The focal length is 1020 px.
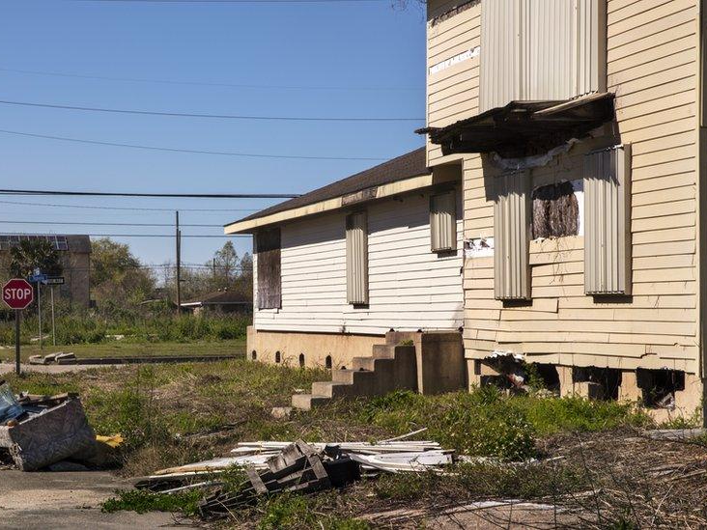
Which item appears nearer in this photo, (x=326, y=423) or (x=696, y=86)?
(x=696, y=86)

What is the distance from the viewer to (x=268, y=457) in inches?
435

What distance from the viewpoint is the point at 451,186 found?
18.3 meters

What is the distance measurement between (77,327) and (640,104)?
4483 centimetres

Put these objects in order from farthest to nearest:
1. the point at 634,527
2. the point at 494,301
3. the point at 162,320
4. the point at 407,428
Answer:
the point at 162,320 → the point at 494,301 → the point at 407,428 → the point at 634,527

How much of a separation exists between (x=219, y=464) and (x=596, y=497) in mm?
4629

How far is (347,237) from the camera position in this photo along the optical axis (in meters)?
22.8

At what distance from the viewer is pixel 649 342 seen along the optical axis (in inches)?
511

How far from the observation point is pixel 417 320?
1952 cm

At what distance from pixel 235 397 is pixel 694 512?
504 inches

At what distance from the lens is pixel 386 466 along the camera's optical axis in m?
10.1

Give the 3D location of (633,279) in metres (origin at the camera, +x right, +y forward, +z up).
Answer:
(3.57, 13.23, -0.19)

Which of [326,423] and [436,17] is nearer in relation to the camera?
[326,423]

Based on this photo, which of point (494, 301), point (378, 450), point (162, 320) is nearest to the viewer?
point (378, 450)

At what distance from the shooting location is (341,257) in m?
23.4

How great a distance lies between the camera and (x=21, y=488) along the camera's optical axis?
11279 millimetres

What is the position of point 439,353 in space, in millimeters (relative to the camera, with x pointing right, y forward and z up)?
(1457, 17345, -1501)

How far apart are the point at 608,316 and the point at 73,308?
186 feet

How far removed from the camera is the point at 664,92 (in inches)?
502

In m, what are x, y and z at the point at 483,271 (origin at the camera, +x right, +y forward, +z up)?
(2.09, 16.54, -0.11)

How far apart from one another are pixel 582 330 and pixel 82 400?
10.7 metres

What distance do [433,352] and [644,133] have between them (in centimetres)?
579
